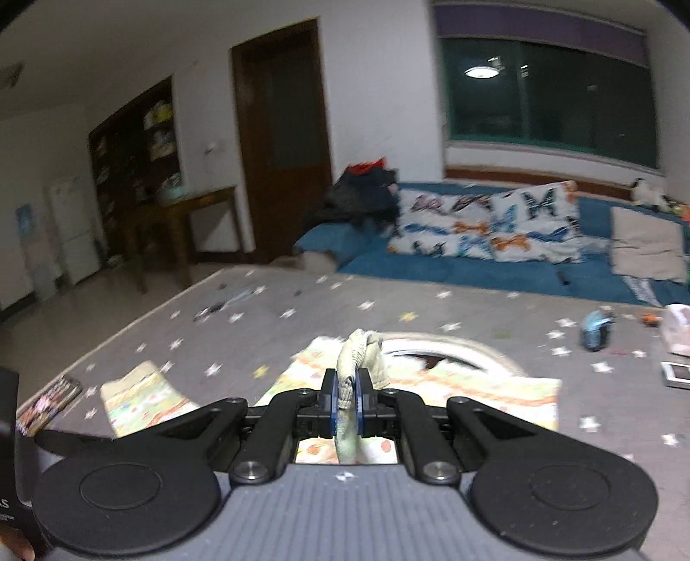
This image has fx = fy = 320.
distance camera to the spot at pixel column 381, row 249 ... 1.8 m.
viewer distance to the spot at pixel column 483, row 250 ... 1.6 m.
the spot at pixel column 524, row 210 depth estimate ... 1.6 m.
estimated 3D distance, the spot at pixel column 524, row 210 to the spot at pixel column 570, row 125 ... 1.3 m.
distance the spot at pixel column 381, row 249 to the spot at pixel column 268, row 58 ... 1.9 m.
